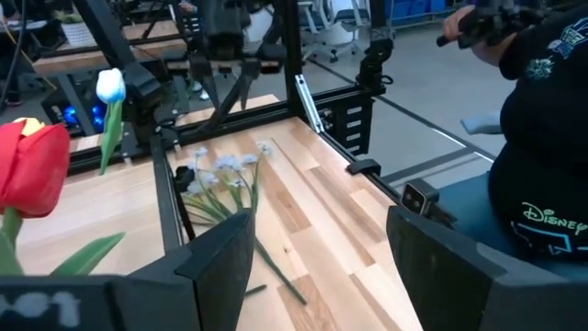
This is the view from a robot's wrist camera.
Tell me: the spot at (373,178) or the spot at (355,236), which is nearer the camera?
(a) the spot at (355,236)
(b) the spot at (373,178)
a
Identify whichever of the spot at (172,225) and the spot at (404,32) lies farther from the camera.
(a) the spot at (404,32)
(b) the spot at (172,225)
a
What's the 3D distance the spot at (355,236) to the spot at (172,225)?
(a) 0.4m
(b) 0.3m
b
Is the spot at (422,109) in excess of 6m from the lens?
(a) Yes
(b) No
b
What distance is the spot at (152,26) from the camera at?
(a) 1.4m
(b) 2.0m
b
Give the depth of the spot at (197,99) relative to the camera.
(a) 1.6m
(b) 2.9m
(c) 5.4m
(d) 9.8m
b
